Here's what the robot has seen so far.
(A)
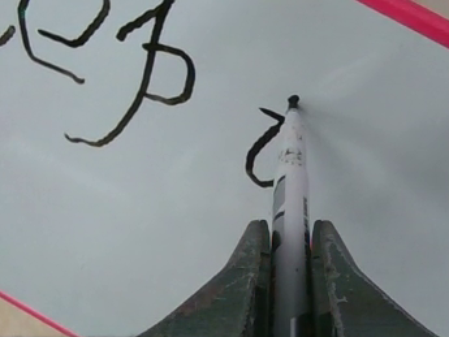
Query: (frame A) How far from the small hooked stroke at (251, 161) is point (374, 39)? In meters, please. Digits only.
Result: 0.072
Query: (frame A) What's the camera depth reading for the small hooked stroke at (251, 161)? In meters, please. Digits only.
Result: 0.212
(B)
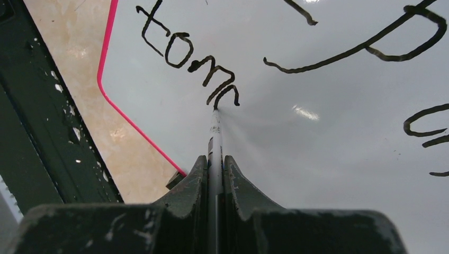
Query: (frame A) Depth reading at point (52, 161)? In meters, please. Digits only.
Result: 0.273
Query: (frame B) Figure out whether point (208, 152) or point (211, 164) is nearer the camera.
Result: point (211, 164)
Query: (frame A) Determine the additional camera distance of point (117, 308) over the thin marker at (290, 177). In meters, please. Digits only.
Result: 0.180
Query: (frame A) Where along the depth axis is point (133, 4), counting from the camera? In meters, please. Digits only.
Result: 0.194
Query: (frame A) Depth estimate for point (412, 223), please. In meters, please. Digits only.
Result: 0.194
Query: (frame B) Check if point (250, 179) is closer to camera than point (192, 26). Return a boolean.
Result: false
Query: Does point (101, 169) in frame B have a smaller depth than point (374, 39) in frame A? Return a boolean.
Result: false
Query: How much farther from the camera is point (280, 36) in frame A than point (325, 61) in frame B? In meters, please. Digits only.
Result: 0.044
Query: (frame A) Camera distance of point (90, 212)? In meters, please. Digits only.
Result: 0.284
